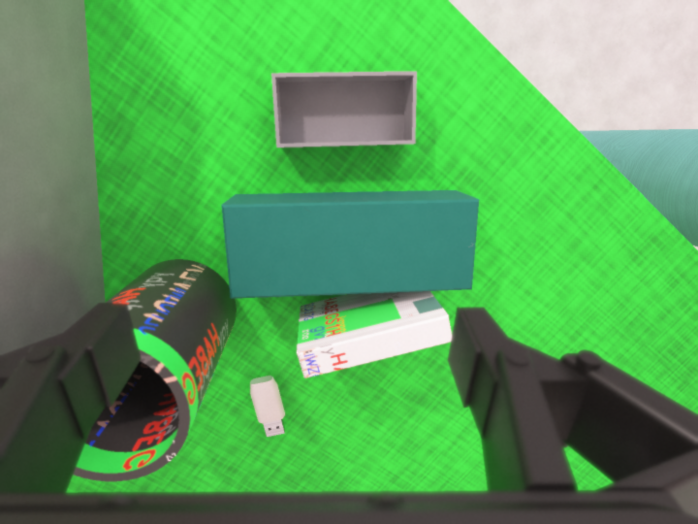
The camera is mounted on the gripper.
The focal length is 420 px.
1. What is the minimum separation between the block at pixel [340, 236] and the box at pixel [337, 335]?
Approximately 0.4 centimetres.
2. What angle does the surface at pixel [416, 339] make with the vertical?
Approximately 90 degrees.
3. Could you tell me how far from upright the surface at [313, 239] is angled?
Approximately 90 degrees.
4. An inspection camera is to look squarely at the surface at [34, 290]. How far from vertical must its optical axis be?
Approximately 90 degrees.
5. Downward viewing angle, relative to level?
Approximately 73 degrees.
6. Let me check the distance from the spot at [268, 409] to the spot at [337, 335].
Approximately 9.3 centimetres.
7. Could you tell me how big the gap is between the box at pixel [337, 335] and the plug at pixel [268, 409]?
Approximately 3.9 centimetres.
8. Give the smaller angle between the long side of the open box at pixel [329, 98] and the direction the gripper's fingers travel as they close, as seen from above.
Approximately 3 degrees.
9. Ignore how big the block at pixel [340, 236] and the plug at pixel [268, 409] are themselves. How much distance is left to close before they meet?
Approximately 6.7 centimetres.
